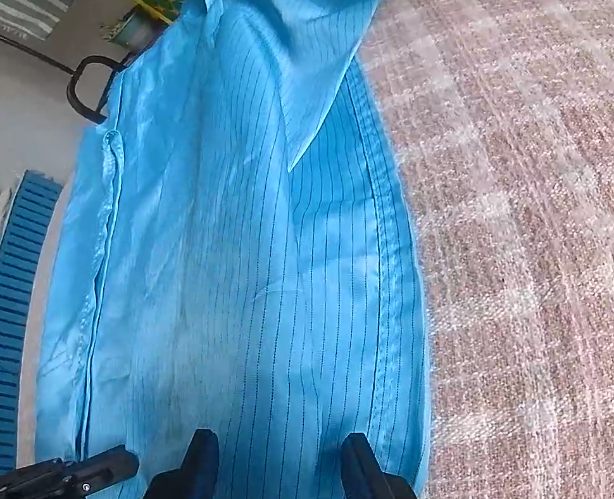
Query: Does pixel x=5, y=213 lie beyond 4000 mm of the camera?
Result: no
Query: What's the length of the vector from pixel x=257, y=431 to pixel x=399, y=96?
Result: around 185 mm
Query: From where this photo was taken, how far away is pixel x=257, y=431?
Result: around 136 mm
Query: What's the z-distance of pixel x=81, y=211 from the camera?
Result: around 501 mm
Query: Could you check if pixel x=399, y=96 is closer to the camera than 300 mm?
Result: yes
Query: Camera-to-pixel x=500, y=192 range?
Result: around 150 mm
